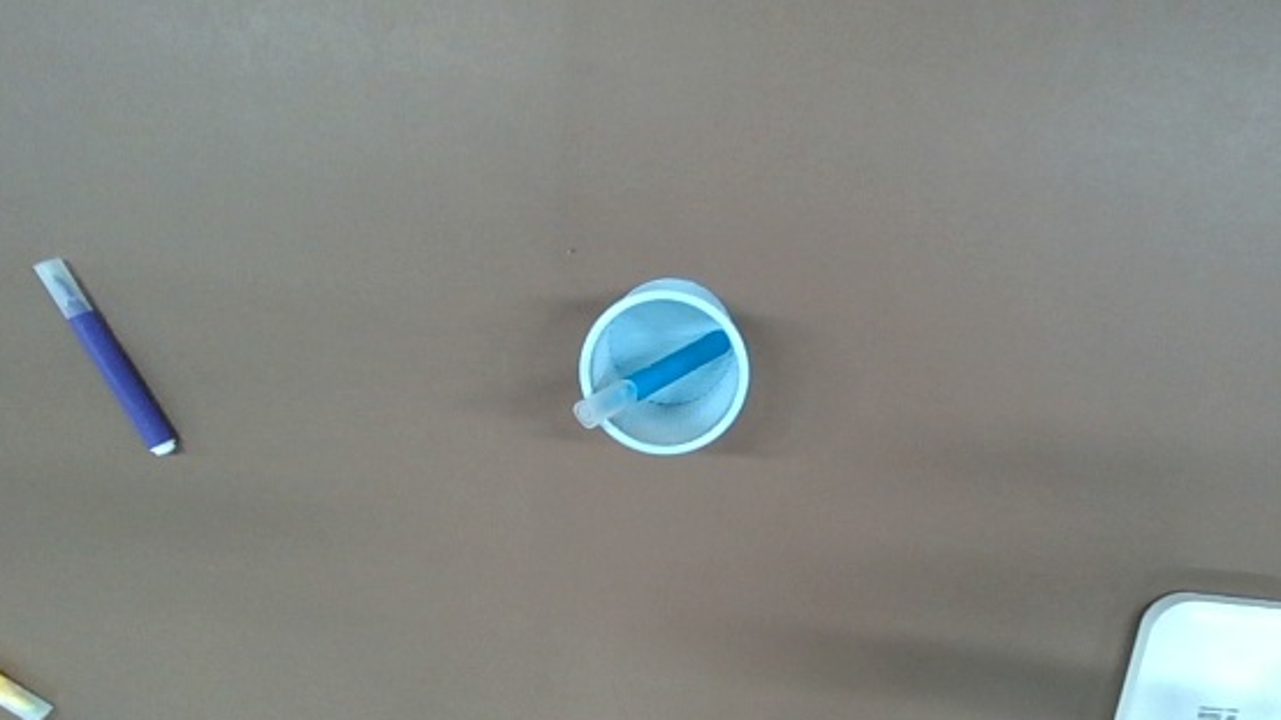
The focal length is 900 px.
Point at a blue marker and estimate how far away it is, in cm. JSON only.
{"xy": [93, 336], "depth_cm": 55.2}
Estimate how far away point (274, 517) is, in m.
0.598
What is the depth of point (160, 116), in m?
0.528
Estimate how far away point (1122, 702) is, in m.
0.642
